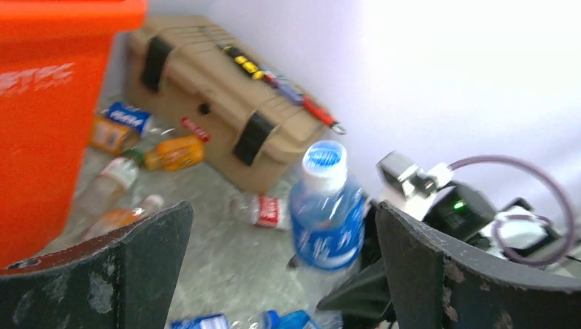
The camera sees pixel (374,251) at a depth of 0.359 m.
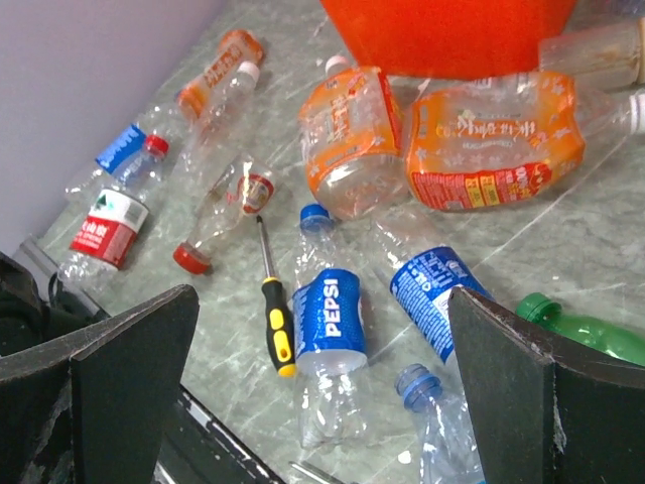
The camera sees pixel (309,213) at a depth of 0.448 m.
